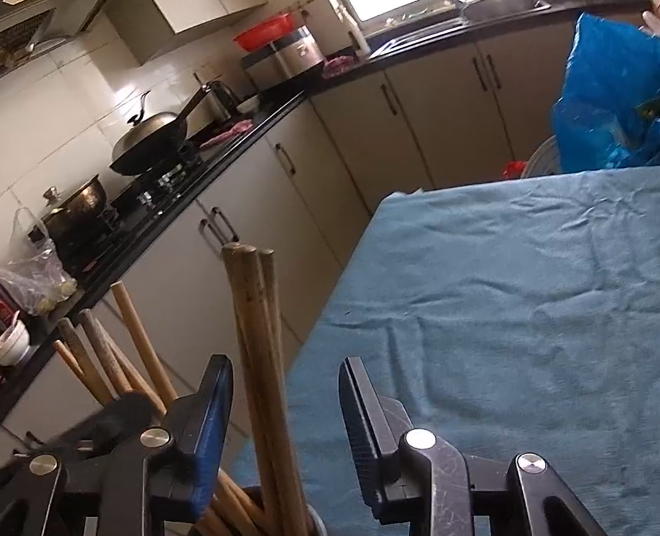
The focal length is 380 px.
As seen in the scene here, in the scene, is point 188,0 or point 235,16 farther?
point 235,16

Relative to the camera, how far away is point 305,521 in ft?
0.454

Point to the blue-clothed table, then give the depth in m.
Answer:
[568, 311], 0.273 m

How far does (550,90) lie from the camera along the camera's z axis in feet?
3.455

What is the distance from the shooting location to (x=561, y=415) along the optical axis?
0.215 metres

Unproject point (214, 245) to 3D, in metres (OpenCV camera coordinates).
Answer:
(-0.328, -0.064, 1.043)

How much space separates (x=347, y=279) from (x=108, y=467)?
0.385 meters

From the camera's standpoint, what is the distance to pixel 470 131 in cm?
130.6

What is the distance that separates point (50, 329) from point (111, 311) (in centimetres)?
15.8

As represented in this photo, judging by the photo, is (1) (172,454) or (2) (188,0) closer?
(1) (172,454)

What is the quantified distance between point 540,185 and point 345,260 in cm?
123.1

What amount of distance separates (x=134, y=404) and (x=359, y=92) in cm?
145.9

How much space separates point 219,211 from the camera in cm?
106.3

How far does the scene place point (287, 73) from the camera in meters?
1.376

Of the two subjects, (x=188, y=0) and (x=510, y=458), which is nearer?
(x=510, y=458)

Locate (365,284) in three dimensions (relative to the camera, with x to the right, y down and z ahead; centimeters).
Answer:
(4.0, 1.8, 42.1)

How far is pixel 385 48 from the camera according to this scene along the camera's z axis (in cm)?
139.9

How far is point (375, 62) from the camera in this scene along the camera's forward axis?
1258mm
